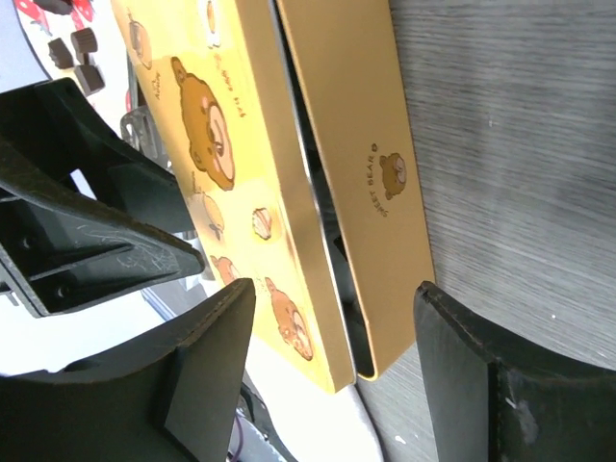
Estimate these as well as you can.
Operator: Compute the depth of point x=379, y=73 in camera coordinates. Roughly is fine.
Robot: 16 centimetres.
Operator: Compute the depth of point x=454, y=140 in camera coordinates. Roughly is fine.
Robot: 16 centimetres.
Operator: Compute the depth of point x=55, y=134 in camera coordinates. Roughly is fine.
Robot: 24 centimetres.
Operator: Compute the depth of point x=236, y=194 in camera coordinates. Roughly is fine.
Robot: 18 centimetres.
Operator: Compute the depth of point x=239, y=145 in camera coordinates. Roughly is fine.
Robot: 16 centimetres.
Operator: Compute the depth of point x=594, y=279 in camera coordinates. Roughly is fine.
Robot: 14 centimetres.
